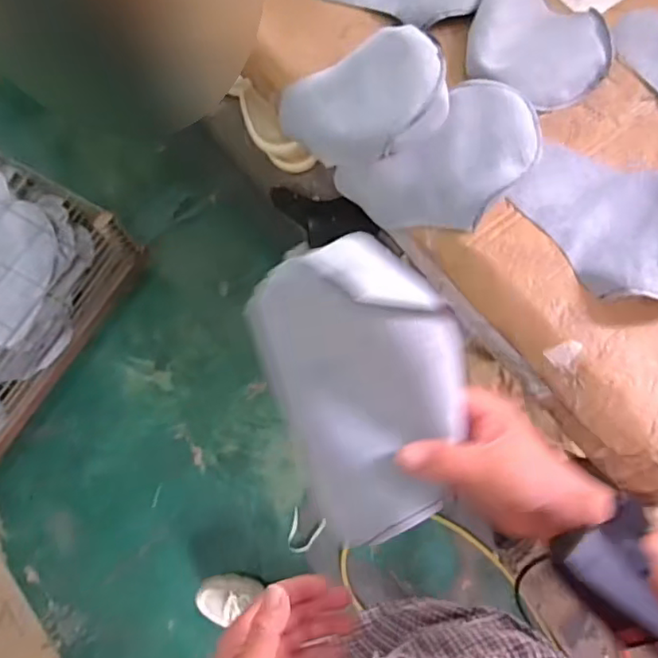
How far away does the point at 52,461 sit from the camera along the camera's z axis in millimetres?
1364

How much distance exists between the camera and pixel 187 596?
4.231ft

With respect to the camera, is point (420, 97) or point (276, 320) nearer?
point (276, 320)

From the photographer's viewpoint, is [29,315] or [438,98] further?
[29,315]

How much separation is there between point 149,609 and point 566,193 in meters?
1.17

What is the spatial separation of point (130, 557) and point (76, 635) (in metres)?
0.19

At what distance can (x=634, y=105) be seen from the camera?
0.73m

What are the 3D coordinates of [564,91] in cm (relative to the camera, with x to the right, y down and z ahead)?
(28.5, -28.3, 71.7)

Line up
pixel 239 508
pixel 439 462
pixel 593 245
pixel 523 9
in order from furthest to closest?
pixel 239 508, pixel 523 9, pixel 593 245, pixel 439 462

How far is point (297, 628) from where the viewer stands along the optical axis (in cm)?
43.8

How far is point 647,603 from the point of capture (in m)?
0.31

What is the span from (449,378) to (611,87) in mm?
576

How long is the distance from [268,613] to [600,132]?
0.66m

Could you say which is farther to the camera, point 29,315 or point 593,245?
point 29,315

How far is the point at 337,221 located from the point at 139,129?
73.9 cm

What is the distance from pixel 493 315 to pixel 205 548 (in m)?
0.93

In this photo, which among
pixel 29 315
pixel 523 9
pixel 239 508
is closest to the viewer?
pixel 523 9

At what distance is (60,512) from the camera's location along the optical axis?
134.1cm

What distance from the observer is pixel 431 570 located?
49.93 inches

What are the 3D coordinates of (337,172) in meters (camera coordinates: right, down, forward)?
(0.014, -0.200, 0.780)

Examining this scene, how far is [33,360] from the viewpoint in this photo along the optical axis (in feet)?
4.13

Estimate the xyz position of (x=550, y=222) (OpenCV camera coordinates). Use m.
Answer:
(0.257, -0.121, 0.681)

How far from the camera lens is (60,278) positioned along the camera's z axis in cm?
126.1
